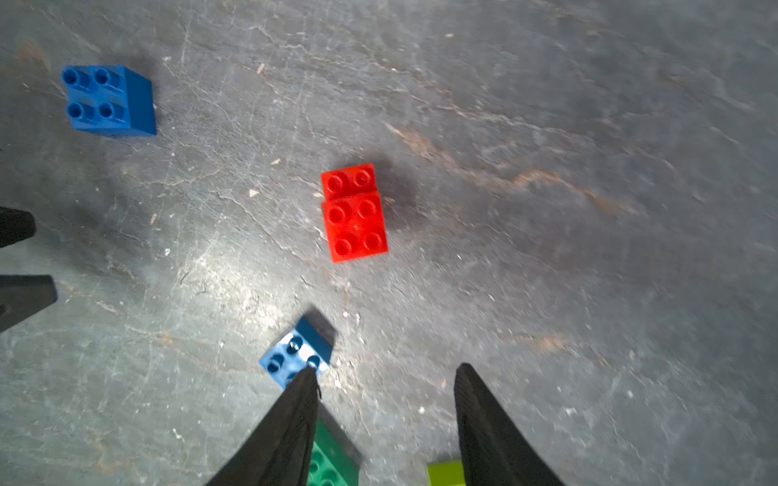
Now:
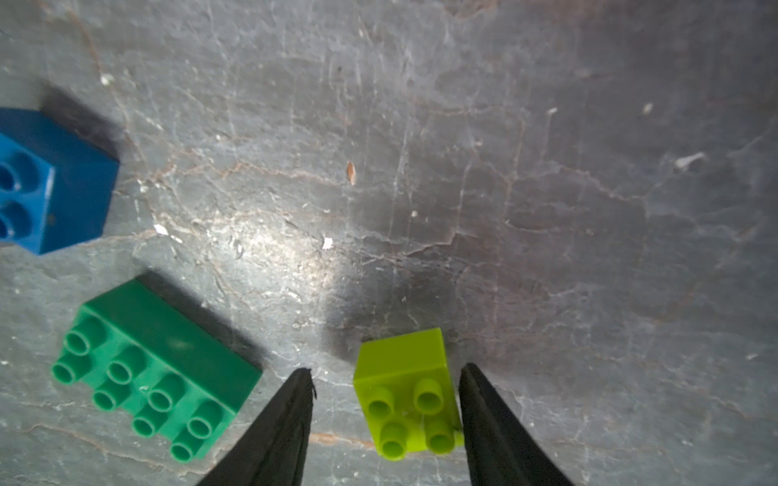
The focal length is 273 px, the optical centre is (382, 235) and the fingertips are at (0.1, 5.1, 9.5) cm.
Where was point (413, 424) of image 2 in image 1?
out of view
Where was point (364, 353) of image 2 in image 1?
[428, 475]
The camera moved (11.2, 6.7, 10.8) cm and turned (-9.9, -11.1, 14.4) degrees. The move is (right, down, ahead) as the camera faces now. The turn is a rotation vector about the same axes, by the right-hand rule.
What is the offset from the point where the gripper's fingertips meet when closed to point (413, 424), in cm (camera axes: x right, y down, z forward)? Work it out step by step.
Same point in image 1: out of view, so can't triangulate
Depth by eye ~ 8.8 cm
Right of the camera ~ 1.0 cm
Down from the camera ~ 5.7 cm
From the fingertips = (right, down, depth) - fingertips = (1.0, 5.7, 8.8) - (0.1, 5.1, 9.5) = (0.9, 0.6, -0.7) cm
Between the fingers? yes
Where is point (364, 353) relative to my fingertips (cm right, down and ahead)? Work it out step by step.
Same point in image 1: (428, 475)
Lens distortion: small
Corrected for the turn = (428, 475) rotated by (9.9, 11.1, -14.4) degrees = (526, 392)
Disparity in x = 526 - 364 = 162 px
Pixels from centre = 526 - 382 = 144 px
Depth = (focal length * move right - pixels from centre * move ahead) / disparity = (273 * 11.2 - 144 * 10.8) / 162 = (3057.6 - 1555.2) / 162 = 1502.4 / 162 = 9.3 cm
Right of the camera ~ -0.6 cm
Down from the camera ~ 3.7 cm
From the fingertips = (right, down, depth) - fingertips = (-0.6, 3.7, 9.3) - (0.1, 5.1, 9.5) = (-0.7, -1.4, -0.2) cm
Between the fingers? maybe
